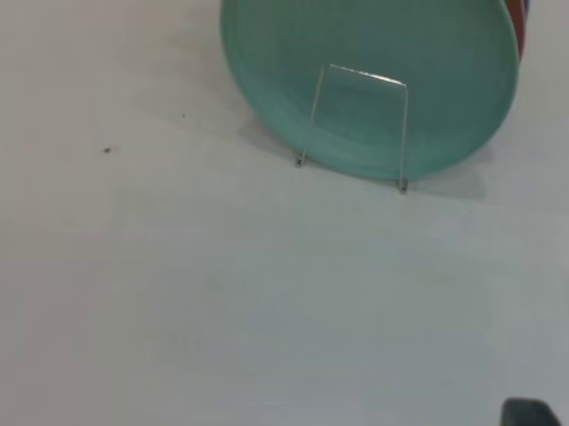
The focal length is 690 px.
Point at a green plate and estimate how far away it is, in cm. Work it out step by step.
Position in the image: (375, 45)
Endpoints: (244, 95), (514, 95)
Size in pixels = 514 - 244 = 270 px
Real size ≈ 20.1 cm
Depth = focal length × real size / size in pixels = 690 × 20.1 / 270 = 51.4 cm
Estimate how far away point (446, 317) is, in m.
0.484
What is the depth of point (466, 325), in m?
0.483
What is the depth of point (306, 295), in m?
0.482
